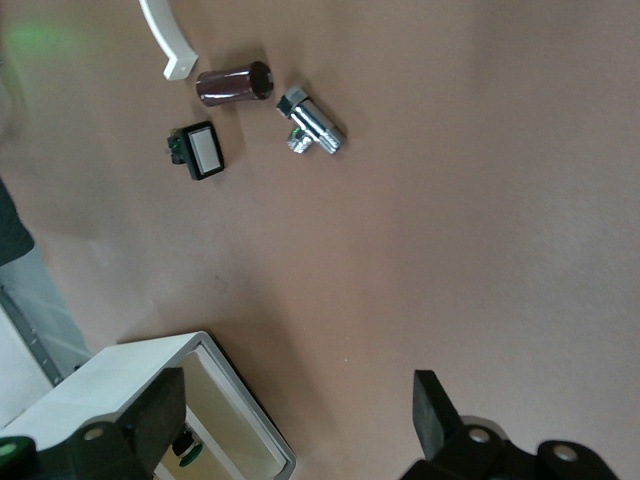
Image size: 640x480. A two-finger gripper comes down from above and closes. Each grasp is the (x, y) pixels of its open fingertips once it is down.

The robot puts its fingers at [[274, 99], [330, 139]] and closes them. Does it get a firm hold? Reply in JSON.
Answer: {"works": false, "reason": "finger_hits_object"}

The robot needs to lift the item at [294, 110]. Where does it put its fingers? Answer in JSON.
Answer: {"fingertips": [[289, 150], [331, 102]]}

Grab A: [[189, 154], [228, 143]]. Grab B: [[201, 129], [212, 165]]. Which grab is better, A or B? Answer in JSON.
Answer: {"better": "A", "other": "too_narrow"}

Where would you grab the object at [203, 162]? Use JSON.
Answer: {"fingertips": [[196, 115], [216, 179]]}

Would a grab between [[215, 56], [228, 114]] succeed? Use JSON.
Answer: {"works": true}

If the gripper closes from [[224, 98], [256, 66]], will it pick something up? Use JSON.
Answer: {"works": false, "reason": "too_narrow"}

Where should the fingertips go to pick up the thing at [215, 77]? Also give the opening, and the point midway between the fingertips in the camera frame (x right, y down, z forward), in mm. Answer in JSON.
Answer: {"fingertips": [[232, 52], [246, 112]], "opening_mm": 48, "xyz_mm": [-70, -136, 326]}

